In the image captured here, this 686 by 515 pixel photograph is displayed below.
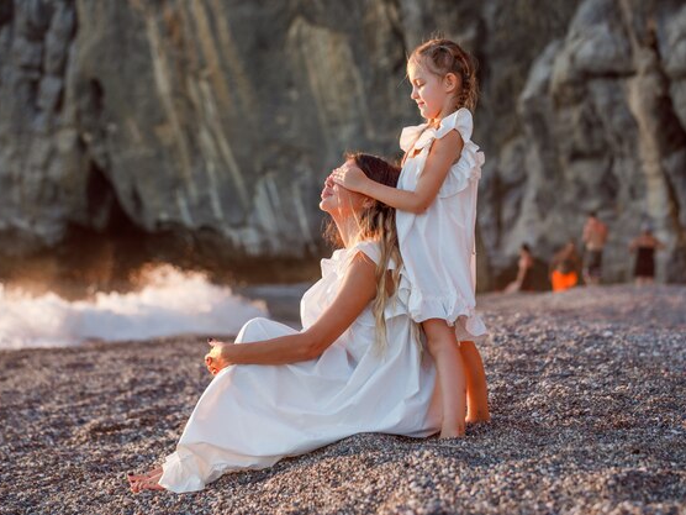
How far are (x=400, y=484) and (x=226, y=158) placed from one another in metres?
25.2

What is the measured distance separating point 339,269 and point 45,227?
2893 centimetres

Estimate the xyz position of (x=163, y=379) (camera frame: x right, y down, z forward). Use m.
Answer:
(-1.51, 1.03, 8.61)

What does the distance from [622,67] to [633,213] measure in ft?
9.70

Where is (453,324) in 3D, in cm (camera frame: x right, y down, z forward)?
(50, 30, 466)

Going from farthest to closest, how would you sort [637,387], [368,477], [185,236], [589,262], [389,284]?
[185,236] → [589,262] → [637,387] → [389,284] → [368,477]

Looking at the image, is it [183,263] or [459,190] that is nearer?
[459,190]

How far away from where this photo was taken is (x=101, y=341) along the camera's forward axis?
46.6ft

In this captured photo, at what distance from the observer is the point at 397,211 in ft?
15.4

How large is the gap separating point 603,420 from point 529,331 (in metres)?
3.66

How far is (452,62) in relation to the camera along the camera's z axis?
15.6ft

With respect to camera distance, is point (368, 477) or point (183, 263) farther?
point (183, 263)

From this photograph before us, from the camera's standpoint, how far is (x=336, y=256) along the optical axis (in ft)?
16.1

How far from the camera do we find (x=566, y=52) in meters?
20.6

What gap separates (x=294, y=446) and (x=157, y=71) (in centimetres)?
2534

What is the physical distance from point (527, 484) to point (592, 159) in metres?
18.7

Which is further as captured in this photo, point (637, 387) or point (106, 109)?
point (106, 109)

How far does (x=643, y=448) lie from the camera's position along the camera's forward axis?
13.6 ft

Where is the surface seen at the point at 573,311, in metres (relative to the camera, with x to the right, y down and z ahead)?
(2.94, 0.69, 13.06)

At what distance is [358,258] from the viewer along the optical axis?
4.70m

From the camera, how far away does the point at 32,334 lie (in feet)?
47.9

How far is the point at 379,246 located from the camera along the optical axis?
4.71 m

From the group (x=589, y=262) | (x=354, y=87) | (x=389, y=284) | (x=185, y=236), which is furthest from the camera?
(x=185, y=236)
